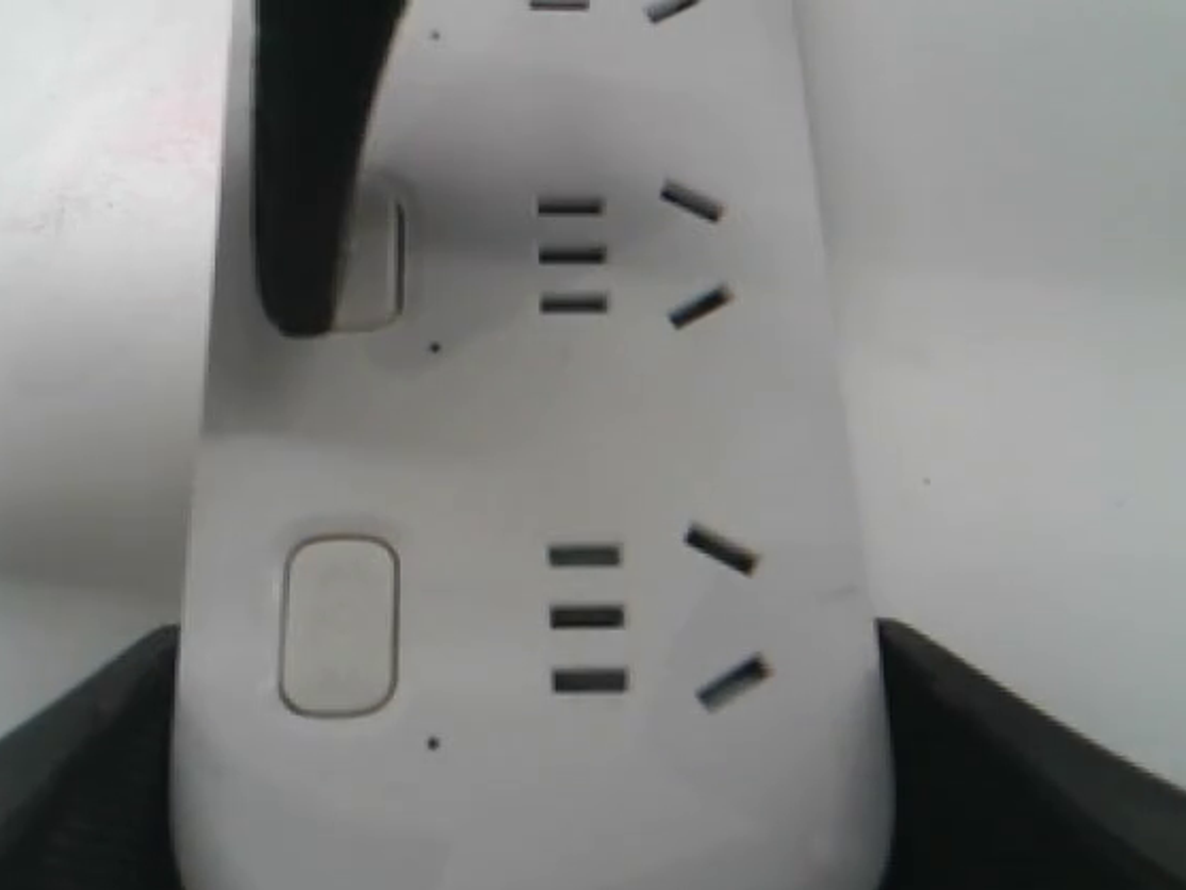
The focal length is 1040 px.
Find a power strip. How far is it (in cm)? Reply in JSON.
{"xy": [529, 712], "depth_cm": 9.8}
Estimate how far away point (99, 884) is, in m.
0.09
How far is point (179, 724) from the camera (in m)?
0.10
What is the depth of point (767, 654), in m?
0.10
